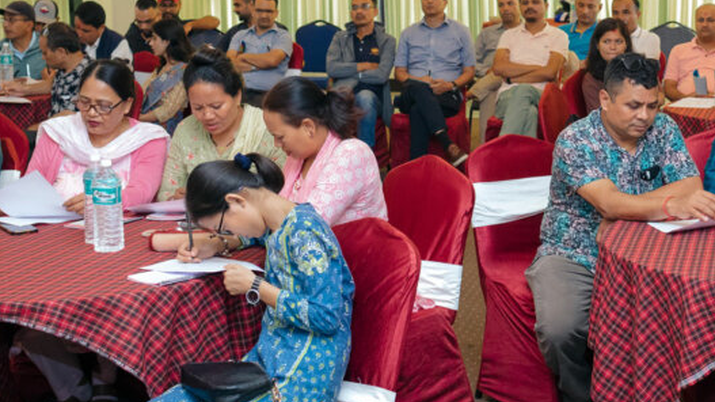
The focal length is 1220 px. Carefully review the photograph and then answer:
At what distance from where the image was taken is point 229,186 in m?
3.22

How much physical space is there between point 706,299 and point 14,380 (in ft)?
7.58

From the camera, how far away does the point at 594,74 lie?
22.1 ft

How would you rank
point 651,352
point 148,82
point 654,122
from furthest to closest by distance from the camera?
point 148,82 > point 654,122 > point 651,352

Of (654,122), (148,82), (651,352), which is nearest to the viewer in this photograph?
(651,352)

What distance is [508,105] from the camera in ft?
25.1

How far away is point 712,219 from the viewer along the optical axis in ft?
11.4

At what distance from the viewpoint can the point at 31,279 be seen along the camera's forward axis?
3270 millimetres

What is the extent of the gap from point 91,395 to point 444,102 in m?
4.45

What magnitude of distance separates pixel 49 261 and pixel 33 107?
3.94 m

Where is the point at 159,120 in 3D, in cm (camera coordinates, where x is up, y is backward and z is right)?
(46, -700, -111)

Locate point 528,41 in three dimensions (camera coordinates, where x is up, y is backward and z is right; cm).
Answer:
(112, -848, 120)

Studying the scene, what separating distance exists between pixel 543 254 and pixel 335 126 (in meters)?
0.82

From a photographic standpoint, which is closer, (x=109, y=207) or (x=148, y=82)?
(x=109, y=207)

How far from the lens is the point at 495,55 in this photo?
8.44 m

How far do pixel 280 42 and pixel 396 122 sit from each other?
3.95ft

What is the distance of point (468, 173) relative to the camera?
4247 mm

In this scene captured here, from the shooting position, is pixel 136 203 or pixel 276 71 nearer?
pixel 136 203

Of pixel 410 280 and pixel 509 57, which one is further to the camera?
pixel 509 57

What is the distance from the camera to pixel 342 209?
376 centimetres

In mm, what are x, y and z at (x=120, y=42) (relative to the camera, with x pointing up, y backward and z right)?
(1077, -8437, -1606)

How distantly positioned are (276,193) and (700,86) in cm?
429

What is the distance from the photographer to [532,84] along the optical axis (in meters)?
7.91
